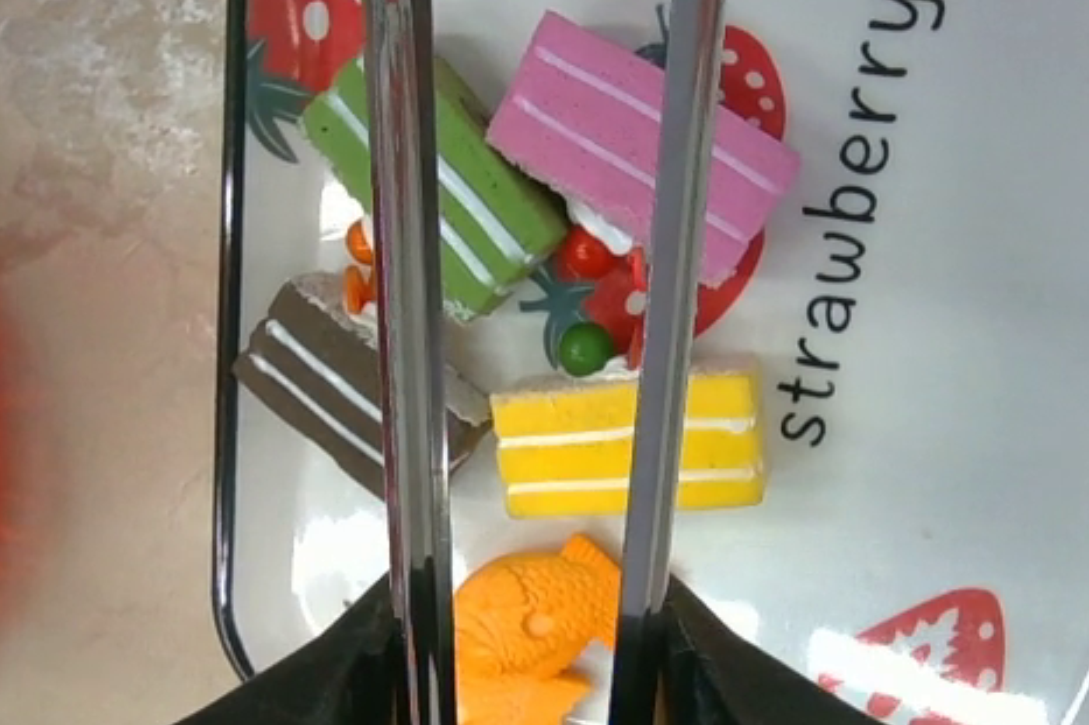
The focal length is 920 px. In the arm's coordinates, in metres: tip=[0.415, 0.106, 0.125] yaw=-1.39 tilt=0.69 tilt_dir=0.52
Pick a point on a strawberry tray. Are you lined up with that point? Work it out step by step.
Strawberry tray: pixel (999, 294)
Going straight down, the gripper lands at: (619, 467)
Offset right in the picture: about 0.086 m
Offset up in the picture: about 0.041 m
Picture right, in the arm's axes = (cos(yaw), sin(yaw)) = (cos(-1.39), sin(-1.39)) = (0.180, -0.984)
Picture up, in the arm's axes = (-sin(yaw), cos(yaw)) = (0.984, 0.180)
Move = offset right * picture right + offset up * picture up = 0.086 * (0.180, -0.984) + 0.041 * (0.984, 0.180) = (0.056, -0.077) m
Target = tip + move = (0.415, 0.106) + (0.056, -0.077) = (0.471, 0.029) m
Length of the move = sqrt(0.056^2 + (-0.077)^2) = 0.095 m
Lined up (within 0.02 m)? 0.095 >= 0.02, so no
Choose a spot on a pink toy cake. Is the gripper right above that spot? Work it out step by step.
Pink toy cake: pixel (579, 113)
Going straight down, the gripper lands at: (619, 467)
Offset right in the picture: about -0.009 m
Offset up in the picture: about 0.082 m
Picture right, in the arm's axes = (cos(yaw), sin(yaw)) = (cos(-1.39), sin(-1.39)) = (0.180, -0.984)
Picture up, in the arm's axes = (-sin(yaw), cos(yaw)) = (0.984, 0.180)
Move = offset right * picture right + offset up * picture up = -0.009 * (0.180, -0.984) + 0.082 * (0.984, 0.180) = (0.079, 0.024) m
Target = tip + move = (0.415, 0.106) + (0.079, 0.024) = (0.494, 0.130) m
Length of the move = sqrt(0.079^2 + 0.024^2) = 0.083 m
Lined up (within 0.02 m)? 0.083 >= 0.02, so no
